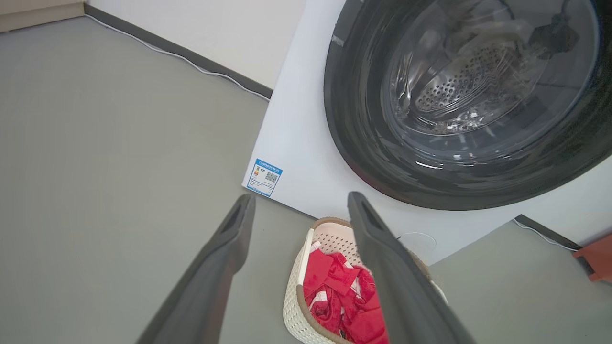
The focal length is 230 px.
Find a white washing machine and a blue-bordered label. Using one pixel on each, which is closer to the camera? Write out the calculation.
White washing machine: pixel (438, 112), depth ≈ 44.2 cm
Blue-bordered label: pixel (266, 173), depth ≈ 58.7 cm
Compare the depths: 44.2 < 58.7
Closer: white washing machine
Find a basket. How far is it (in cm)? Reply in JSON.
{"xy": [330, 232], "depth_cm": 50.2}
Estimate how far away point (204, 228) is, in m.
0.495
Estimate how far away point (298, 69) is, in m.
0.418
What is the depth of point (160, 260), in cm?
42.4
